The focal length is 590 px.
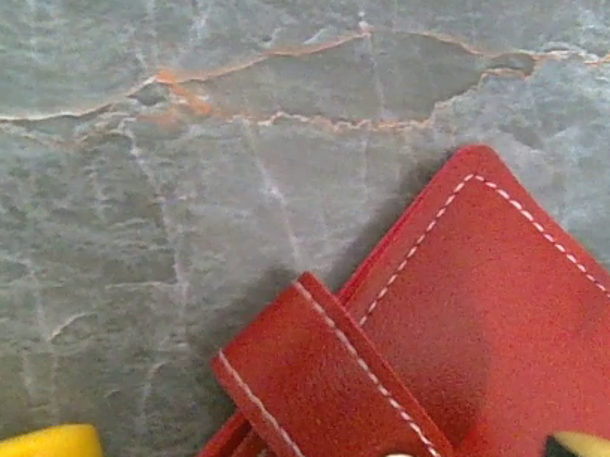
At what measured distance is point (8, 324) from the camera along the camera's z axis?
89 millimetres

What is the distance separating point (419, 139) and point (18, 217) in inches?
2.73

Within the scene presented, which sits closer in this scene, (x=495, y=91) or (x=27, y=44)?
(x=27, y=44)

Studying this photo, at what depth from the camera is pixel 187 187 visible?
0.318 ft

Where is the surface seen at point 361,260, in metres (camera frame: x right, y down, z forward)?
(0.010, 0.006, 0.107)

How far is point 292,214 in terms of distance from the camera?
10.3cm

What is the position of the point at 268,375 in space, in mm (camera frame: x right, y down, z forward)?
(-6, 23, 90)

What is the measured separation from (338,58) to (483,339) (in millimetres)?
56

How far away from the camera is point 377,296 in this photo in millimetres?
98

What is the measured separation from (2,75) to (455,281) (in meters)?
0.079

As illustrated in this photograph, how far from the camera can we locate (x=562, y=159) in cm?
12.0

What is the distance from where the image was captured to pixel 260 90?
100 mm

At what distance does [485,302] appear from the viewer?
4.07 inches

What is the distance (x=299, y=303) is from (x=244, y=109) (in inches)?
1.33

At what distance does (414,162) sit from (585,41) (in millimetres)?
47

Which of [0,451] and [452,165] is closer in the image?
[0,451]

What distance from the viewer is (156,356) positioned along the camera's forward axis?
0.096 metres

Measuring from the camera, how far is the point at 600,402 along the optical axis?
4.33 inches

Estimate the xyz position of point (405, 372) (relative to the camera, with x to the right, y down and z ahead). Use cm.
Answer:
(1.7, 2.5, 9.9)
